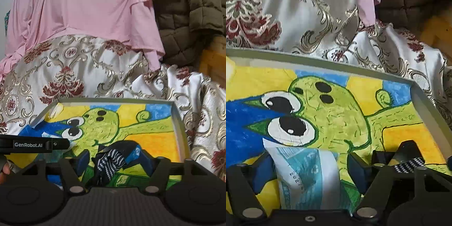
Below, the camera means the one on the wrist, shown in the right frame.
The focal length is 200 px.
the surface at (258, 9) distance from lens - 0.26 m.
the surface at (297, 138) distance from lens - 0.21 m.
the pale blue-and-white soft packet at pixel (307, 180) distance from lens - 0.12 m.
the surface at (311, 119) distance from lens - 0.24 m.
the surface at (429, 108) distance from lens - 0.33 m.
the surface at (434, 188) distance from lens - 0.08 m.
